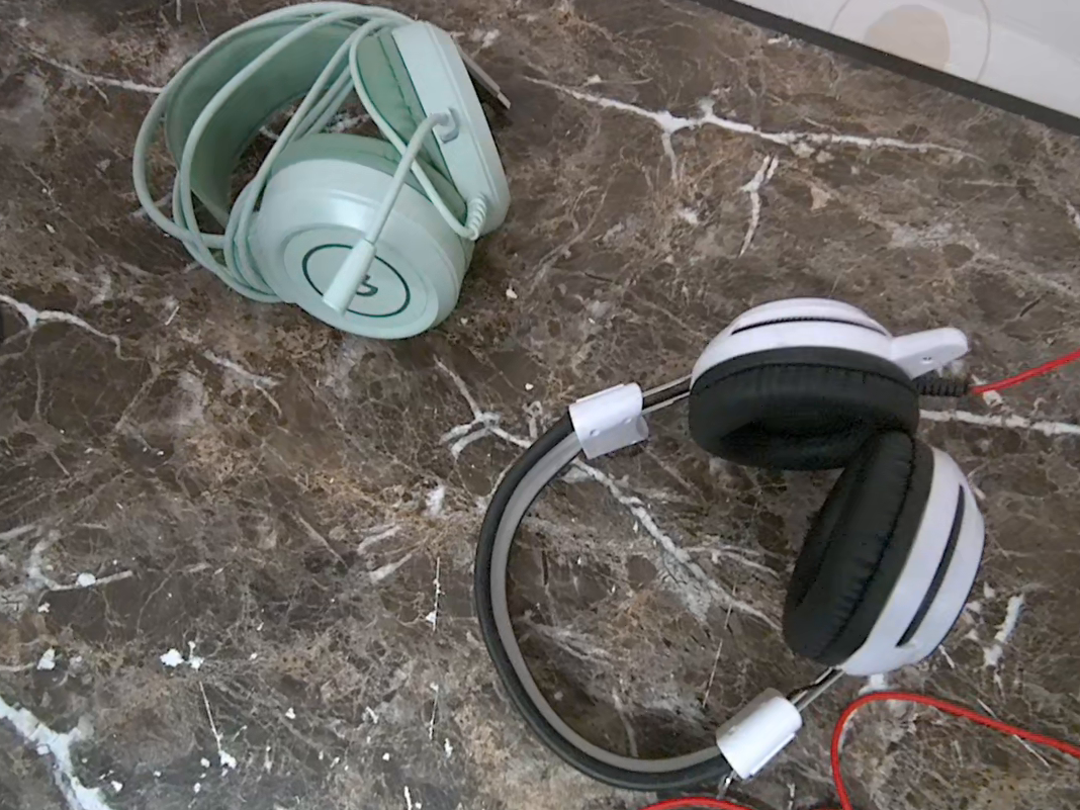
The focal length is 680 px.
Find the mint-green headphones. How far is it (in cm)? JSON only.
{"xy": [348, 268], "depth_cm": 26.4}
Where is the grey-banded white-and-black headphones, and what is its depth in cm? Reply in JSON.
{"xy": [806, 385], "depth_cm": 27.0}
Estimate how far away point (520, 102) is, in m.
0.44
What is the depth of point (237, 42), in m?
0.39
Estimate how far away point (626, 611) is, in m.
0.34
